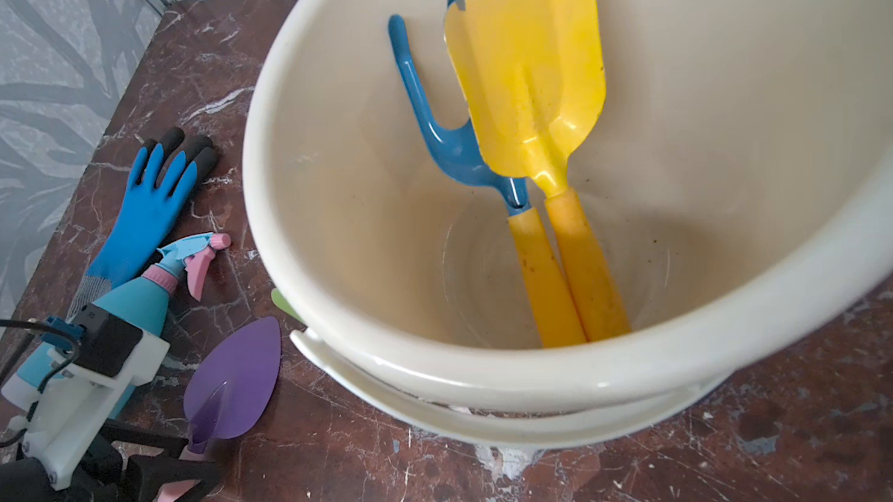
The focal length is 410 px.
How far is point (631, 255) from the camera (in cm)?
26.8
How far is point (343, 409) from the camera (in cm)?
31.7
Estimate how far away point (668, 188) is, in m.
0.256
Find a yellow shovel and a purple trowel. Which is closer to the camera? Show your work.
Yellow shovel: at (521, 28), depth ~ 19.0 cm
Purple trowel: at (232, 384), depth ~ 33.5 cm
Comparison: 19.0 < 33.5
Closer: yellow shovel
